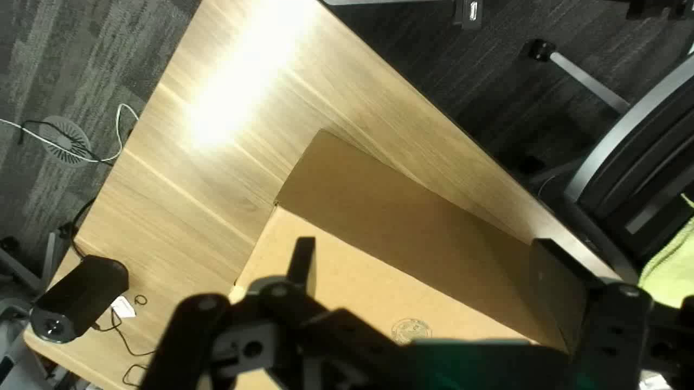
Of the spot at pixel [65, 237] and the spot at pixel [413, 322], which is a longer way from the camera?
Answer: The spot at pixel [65, 237].
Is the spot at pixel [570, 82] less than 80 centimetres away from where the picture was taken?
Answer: No.
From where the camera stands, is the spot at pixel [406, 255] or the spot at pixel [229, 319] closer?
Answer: The spot at pixel [229, 319].
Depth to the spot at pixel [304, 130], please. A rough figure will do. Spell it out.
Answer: Sixty-eight centimetres.
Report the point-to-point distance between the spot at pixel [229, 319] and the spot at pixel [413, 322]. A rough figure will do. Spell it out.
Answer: Forty-three centimetres.
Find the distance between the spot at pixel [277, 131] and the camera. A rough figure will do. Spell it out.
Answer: Sixty-nine centimetres.
